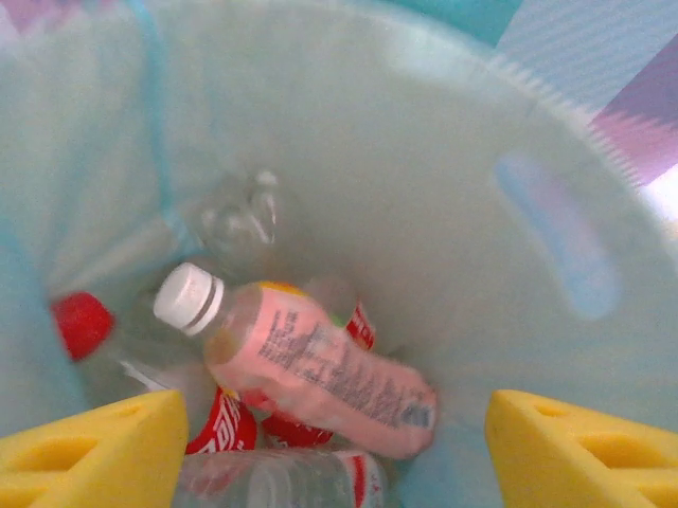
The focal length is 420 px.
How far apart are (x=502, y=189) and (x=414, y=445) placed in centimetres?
16.6

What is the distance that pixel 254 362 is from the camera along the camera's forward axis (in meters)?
0.201

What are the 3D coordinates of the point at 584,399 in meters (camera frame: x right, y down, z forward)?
(0.113, 0.065, 0.186)

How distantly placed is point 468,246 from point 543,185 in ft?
0.204

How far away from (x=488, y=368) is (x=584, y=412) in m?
0.181

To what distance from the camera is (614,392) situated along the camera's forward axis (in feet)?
0.569

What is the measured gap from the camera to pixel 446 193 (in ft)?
0.799

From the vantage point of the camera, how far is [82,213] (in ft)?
0.575

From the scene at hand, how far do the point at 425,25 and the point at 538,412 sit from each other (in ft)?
0.563

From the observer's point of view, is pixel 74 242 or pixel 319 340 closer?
pixel 74 242

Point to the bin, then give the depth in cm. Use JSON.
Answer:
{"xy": [455, 159], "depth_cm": 22.7}

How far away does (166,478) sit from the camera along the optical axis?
8.4 centimetres

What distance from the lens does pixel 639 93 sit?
0.250m

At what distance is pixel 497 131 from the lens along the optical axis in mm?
204

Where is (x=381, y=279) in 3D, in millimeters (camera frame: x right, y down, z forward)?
(35, 18, 300)

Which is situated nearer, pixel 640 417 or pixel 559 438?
pixel 559 438

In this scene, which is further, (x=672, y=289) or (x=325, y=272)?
(x=325, y=272)

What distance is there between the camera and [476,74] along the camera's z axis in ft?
0.629
